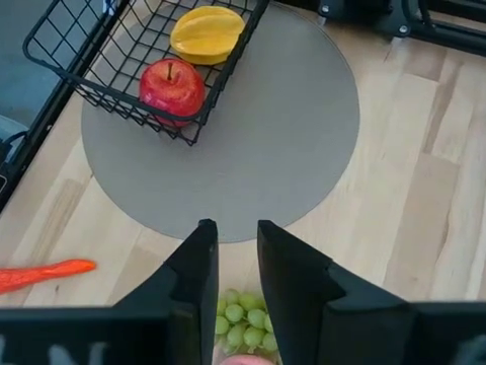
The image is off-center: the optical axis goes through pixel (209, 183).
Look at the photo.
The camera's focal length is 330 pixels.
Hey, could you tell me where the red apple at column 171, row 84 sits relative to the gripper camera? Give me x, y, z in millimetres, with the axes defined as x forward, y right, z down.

(383, -44, -114)

